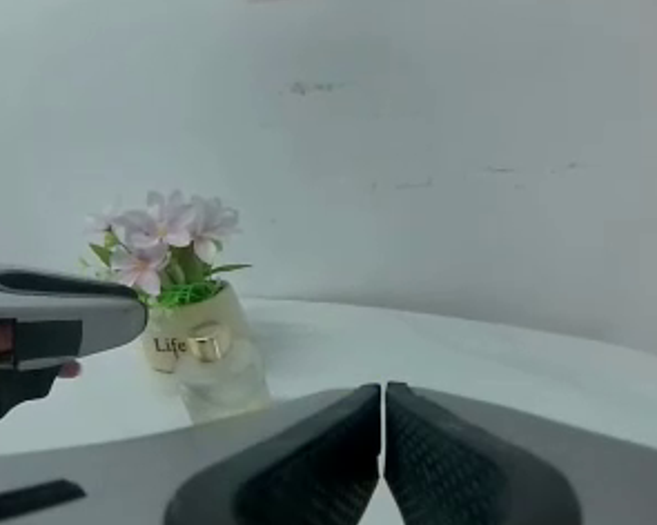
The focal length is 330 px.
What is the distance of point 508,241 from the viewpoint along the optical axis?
1.401ft

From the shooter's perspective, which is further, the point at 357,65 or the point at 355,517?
the point at 357,65

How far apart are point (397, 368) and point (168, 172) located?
0.448m

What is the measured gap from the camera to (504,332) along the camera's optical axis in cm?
37.1

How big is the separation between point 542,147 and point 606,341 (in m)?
0.343

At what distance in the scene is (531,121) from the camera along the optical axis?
0.366m

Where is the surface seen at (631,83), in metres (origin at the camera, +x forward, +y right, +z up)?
(0.307, 0.414, 0.242)

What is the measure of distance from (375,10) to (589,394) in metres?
0.510

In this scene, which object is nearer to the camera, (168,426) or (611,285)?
(168,426)

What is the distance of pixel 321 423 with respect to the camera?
95mm

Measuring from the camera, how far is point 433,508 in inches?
3.30

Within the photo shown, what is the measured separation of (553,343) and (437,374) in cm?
14.4

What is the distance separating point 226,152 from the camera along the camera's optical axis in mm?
482

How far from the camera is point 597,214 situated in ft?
1.252

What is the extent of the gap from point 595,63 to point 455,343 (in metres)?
0.423

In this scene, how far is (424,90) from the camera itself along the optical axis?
389mm

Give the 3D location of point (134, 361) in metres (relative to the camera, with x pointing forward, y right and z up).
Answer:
(0.400, -0.240, -0.125)

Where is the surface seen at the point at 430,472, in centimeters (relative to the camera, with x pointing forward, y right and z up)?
(8.6, 2.6, -6.0)

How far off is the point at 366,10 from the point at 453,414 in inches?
18.53

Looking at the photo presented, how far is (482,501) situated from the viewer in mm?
65

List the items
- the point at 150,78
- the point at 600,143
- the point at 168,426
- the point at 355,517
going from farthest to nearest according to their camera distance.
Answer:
the point at 150,78 → the point at 600,143 → the point at 168,426 → the point at 355,517

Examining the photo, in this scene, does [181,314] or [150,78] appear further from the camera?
[150,78]

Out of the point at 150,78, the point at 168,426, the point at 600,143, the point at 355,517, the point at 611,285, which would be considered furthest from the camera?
the point at 150,78
